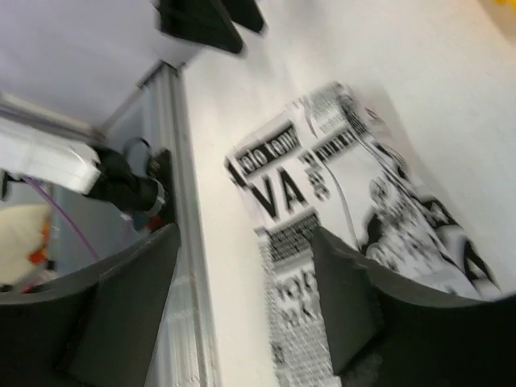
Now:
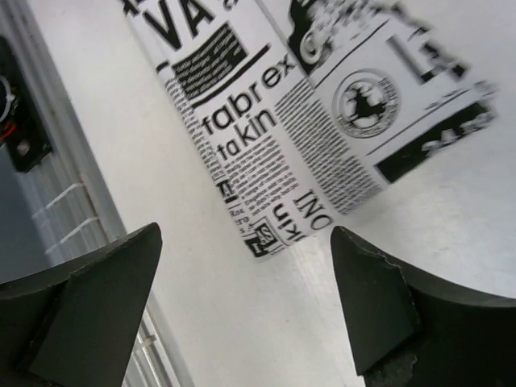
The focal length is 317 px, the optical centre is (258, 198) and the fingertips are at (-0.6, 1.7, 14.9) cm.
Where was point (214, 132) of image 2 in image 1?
[282, 296]
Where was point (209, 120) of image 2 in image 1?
[281, 284]
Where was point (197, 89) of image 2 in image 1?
[280, 255]
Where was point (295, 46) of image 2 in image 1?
[363, 247]
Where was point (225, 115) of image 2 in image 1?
[294, 284]
